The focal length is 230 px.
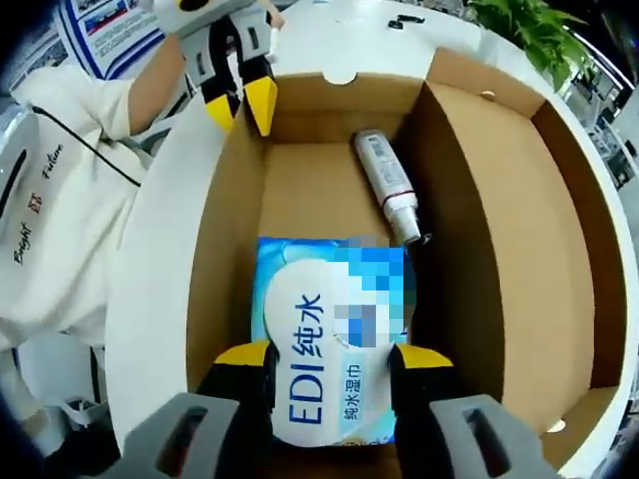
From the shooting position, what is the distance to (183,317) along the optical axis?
0.180 m

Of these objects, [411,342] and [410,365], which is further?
[411,342]

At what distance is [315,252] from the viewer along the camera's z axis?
0.137 m

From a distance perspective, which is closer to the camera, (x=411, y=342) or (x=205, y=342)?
(x=205, y=342)

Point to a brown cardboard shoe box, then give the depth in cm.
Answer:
[230,249], 14.7 cm

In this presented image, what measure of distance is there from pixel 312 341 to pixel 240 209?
0.106m

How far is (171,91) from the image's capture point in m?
0.250

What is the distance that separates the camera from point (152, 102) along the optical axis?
23.5 centimetres

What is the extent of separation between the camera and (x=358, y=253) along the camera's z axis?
13.4 cm

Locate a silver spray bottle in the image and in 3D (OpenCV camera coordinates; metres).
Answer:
(387, 183), at (0.057, -0.047, 0.185)

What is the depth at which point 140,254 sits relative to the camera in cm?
20.5

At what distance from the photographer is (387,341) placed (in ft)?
0.356

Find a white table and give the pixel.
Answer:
[396, 29]

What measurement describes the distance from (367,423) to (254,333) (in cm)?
8.1

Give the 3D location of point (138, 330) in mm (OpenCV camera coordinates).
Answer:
(-191, 94, 174)

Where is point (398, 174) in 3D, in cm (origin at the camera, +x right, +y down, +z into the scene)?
(6.7, -5.6, 18.5)

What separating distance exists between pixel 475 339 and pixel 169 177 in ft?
1.127

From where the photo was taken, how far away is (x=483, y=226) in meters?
0.106

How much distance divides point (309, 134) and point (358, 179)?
7.1 centimetres

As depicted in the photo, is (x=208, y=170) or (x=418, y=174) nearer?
(x=418, y=174)

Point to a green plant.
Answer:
(515,13)
